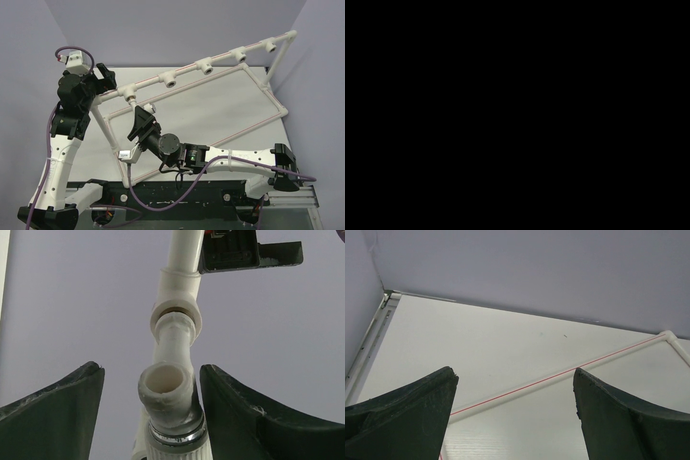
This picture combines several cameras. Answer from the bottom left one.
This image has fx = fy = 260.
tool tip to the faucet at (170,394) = 0.050 meters
